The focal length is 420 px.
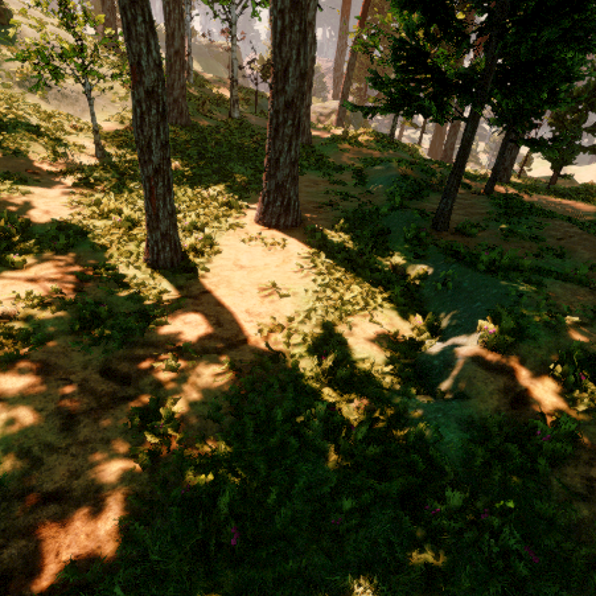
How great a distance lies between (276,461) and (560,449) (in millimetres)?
3665

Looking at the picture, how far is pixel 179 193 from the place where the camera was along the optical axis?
14.4 m

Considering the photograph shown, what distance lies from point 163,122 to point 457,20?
7.16 metres

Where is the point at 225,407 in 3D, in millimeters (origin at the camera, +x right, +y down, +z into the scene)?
(-1028, 1609, 6276)

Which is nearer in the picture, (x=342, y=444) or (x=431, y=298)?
(x=342, y=444)

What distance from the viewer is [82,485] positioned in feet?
17.1

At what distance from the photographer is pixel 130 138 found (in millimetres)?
19852

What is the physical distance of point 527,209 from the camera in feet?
50.4

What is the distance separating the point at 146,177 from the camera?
9171mm

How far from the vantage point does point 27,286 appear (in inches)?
353

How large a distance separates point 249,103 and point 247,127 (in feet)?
29.5

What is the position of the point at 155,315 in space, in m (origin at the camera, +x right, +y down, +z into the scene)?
(-2.65, 0.34, 8.37)

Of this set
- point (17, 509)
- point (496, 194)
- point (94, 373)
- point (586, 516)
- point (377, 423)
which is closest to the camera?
point (586, 516)

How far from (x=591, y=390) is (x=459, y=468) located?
2.59m

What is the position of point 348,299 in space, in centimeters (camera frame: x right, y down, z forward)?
(113, 4, 915)

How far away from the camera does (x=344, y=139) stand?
23.3 meters

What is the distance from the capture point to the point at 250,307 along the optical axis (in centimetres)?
883

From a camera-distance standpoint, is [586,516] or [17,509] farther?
[17,509]

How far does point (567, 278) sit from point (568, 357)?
3731mm

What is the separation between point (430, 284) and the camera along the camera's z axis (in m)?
9.88

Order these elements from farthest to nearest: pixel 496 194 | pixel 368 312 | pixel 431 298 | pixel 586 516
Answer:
1. pixel 496 194
2. pixel 431 298
3. pixel 368 312
4. pixel 586 516

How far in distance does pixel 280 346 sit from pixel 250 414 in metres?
1.71

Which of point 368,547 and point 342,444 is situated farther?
point 342,444
